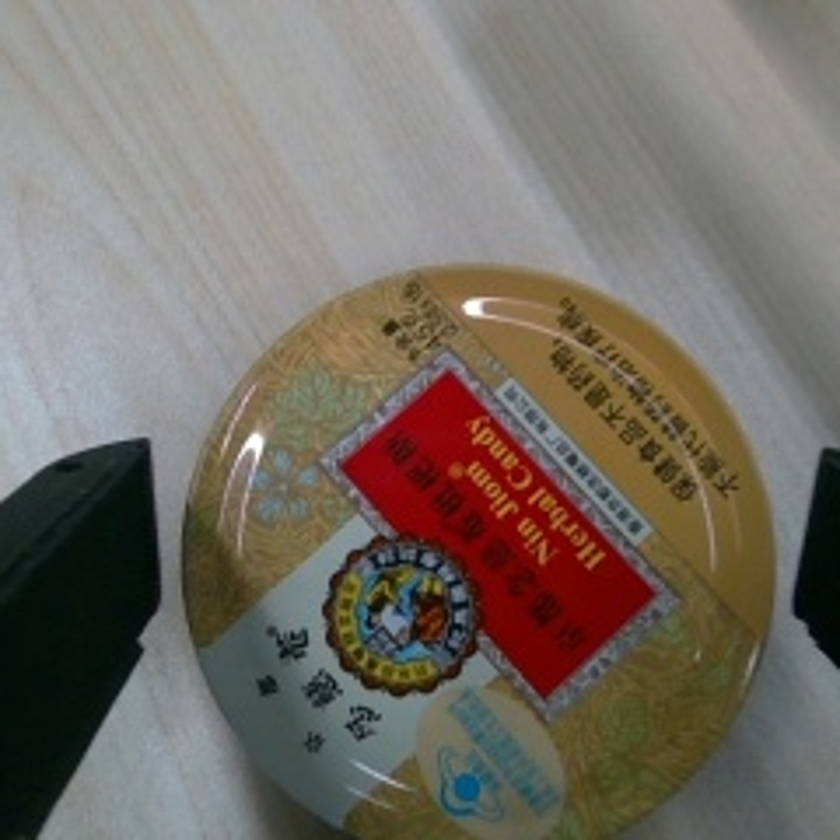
Operator: How far away does the red label @ (442, 470) sit from the point where this was shot?
Robot: 91 millimeters.
Operator: Give an estimate of the overall length of the red label @ (442, 470).
Robot: 35 millimeters.
Operator: Tell me if the red label @ (442, 470) would slide into a 30 millimeters opening without touching the sides.
Robot: Yes.
